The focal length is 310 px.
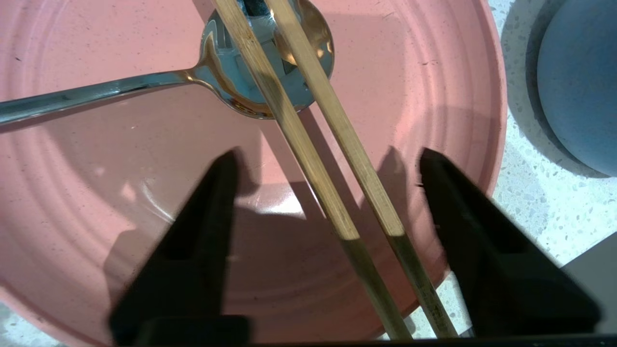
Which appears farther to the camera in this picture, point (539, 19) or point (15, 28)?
point (539, 19)

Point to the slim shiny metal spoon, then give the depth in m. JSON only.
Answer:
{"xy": [226, 81], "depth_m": 0.120}

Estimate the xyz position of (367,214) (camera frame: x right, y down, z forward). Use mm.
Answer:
(27, 15, 138)

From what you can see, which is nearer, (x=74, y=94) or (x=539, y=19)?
(x=74, y=94)

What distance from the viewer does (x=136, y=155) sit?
128 millimetres

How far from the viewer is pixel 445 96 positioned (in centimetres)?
14.1

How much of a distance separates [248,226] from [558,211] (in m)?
0.17

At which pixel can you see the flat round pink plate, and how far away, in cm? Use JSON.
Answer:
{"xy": [96, 144], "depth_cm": 12.6}

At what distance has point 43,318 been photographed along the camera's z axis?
0.333 ft

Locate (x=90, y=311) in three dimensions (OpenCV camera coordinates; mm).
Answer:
(-77, 47, 112)

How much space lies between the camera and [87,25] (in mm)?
124

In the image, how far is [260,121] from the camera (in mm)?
136

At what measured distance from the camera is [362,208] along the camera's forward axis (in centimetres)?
13.8

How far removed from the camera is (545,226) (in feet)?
0.56

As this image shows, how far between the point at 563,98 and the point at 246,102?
0.488ft

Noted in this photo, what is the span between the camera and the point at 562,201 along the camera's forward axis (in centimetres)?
17.2

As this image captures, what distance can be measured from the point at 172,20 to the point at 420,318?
0.17 meters

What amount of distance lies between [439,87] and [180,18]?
116mm
